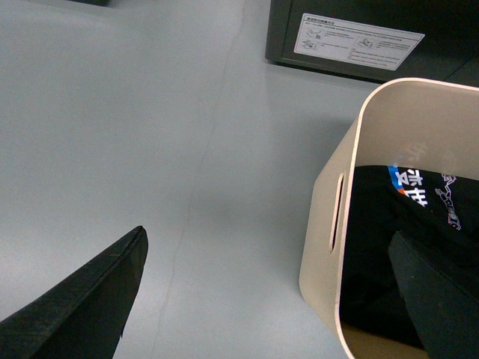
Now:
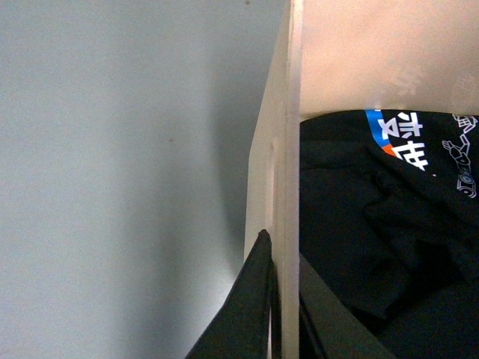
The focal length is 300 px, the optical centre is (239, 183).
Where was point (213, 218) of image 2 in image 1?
[274, 221]
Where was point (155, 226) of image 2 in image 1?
[226, 225]
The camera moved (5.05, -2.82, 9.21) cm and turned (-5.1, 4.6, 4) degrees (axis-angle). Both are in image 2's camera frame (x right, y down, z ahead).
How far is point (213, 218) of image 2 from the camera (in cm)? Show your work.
Match in image 1: (274, 221)
Lens distortion: small
Without the rotation = (274, 221) rotated by (5.1, -4.6, -4) degrees = (251, 192)
Shift in x = 251 − 213 = 38 px
Pixels from centre = 251 − 239 = 12 px
Depth = (focal length × move right − pixels from centre × move ahead) / shift = (300 × 5.05 − 12 × 9.21) / 38 = (1515 − 110.52) / 38 = 1404.48 / 38 = 37.0 cm
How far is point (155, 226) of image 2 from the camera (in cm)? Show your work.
Match in image 1: (226, 225)
Lens distortion: small
Without the rotation = (226, 225) rotated by (5.1, -4.6, -4) degrees = (204, 200)
Shift in x = 204 − 155 = 49 px
Pixels from centre = 204 − 239 = -35 px
Depth = (focal length × move right − pixels from centre × move ahead) / shift = (300 × 5.05 − (-35) × 9.21) / 49 = (1515 − (-322.35)) / 49 = 1837.35 / 49 = 37.5 cm
